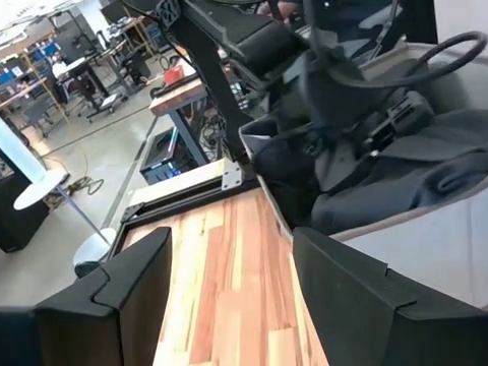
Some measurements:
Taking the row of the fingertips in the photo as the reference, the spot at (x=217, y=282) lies below it.
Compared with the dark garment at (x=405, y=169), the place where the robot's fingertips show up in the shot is lower.
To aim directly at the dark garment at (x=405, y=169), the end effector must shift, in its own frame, down.
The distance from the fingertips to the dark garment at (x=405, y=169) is 27 cm.
